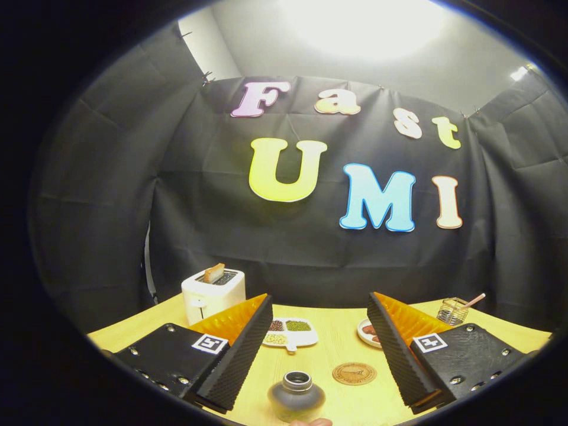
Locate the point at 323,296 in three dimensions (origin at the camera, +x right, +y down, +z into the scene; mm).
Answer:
(138, 366, 664)

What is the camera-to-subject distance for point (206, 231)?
75.4 centimetres

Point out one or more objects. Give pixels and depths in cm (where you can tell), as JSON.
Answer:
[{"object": "wooden table", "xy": [328, 355], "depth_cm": 29.7}, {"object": "white toaster", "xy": [213, 294], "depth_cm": 37.1}, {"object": "round cork coaster", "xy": [354, 373]}, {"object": "small dark grey bottle", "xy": [296, 395]}, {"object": "glass cup", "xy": [452, 310]}, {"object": "small plate", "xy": [368, 332], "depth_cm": 37.5}]

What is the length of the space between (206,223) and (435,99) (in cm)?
167.1

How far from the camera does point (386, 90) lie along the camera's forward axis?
2.680ft

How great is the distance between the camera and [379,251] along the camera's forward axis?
668 millimetres

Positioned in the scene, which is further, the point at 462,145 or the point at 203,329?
the point at 462,145

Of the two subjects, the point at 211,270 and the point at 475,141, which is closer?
the point at 211,270

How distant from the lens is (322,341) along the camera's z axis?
14.33 inches

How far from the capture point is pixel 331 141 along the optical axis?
771mm

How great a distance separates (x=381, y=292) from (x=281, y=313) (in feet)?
1.325

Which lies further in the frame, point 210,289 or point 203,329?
point 210,289

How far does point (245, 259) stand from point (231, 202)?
263 mm

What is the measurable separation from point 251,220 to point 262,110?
624mm

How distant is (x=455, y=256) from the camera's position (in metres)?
0.618

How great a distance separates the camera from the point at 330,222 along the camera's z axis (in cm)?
70.8

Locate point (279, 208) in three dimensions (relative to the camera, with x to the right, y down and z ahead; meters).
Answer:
(-0.018, -0.019, 0.738)

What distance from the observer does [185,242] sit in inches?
29.75
